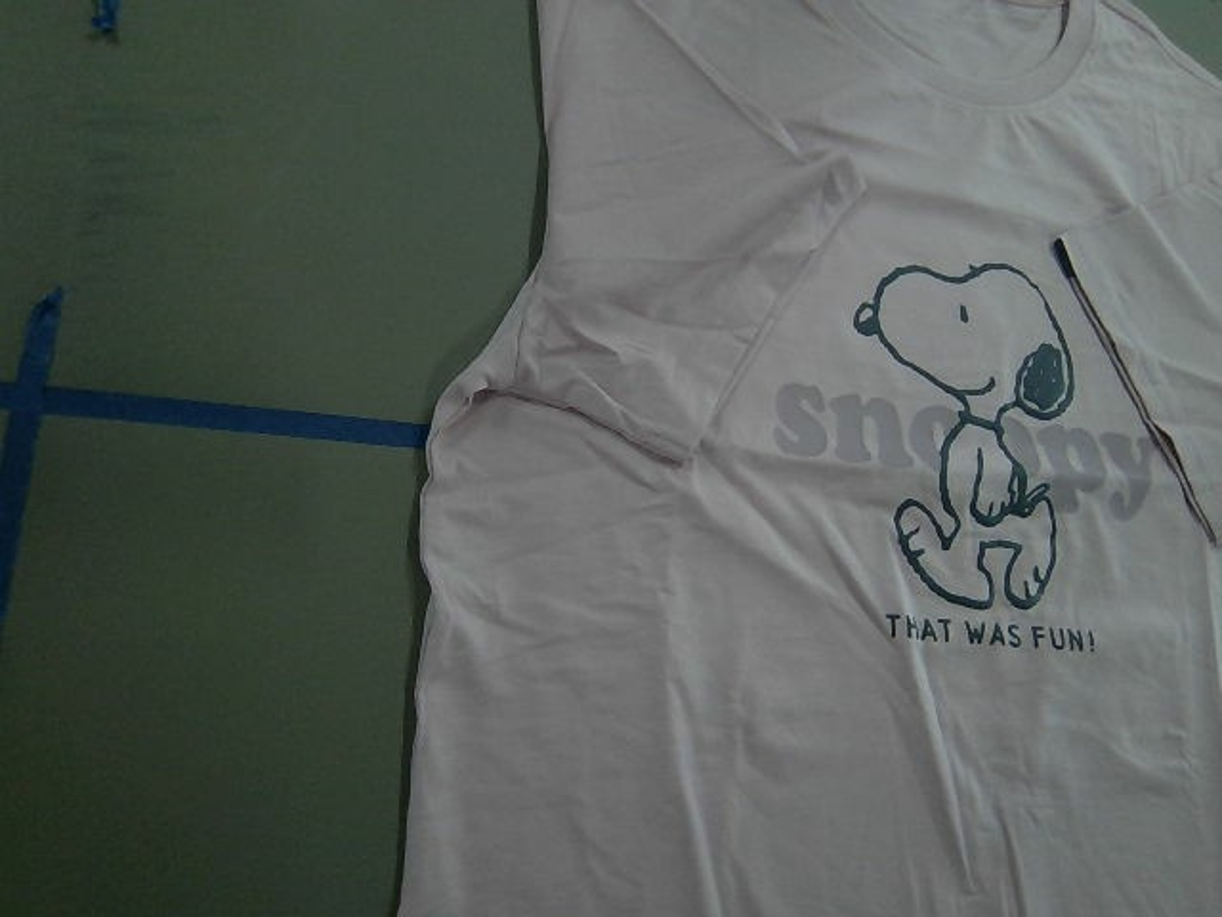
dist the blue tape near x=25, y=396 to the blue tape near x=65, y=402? approximately 13 mm
